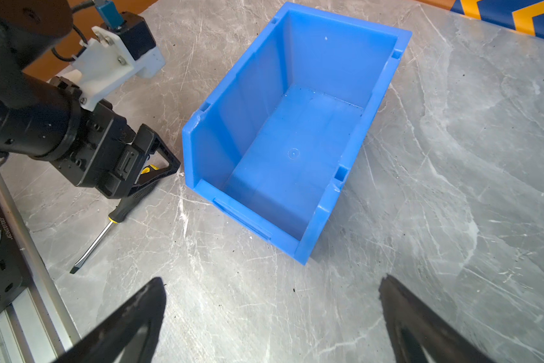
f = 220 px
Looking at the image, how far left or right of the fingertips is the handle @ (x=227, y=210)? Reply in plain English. The lateral shift required before the jaws line up with the handle @ (x=227, y=210) is 48 mm left.
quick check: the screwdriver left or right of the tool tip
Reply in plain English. Aligning the TCP with the screwdriver requires a shift to the left.
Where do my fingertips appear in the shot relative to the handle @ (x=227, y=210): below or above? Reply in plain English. The fingertips appear below the handle @ (x=227, y=210) in the shot.
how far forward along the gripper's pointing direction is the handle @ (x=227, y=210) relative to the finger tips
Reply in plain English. The approach depth from the fingertips to the handle @ (x=227, y=210) is about 132 mm.
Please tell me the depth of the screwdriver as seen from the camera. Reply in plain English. The photo places the screwdriver at a depth of 290 mm.
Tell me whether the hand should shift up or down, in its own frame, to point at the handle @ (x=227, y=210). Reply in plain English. In the gripper's own frame, the vertical direction toward the handle @ (x=227, y=210) is down.
